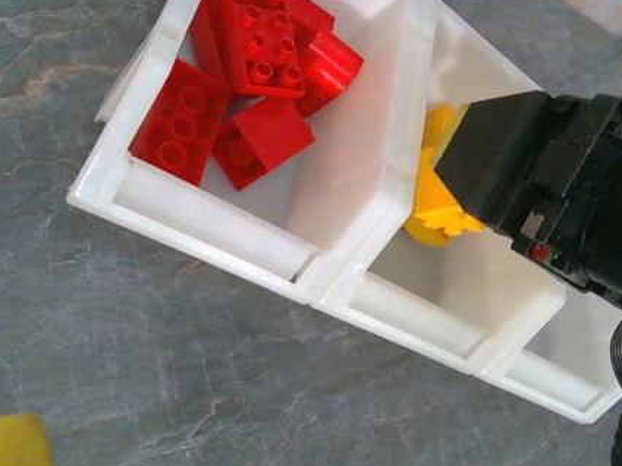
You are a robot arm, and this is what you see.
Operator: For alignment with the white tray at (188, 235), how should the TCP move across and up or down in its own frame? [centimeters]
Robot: left: 5.9 centimeters; down: 3.7 centimeters
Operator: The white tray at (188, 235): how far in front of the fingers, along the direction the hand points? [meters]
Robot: 0.149 meters
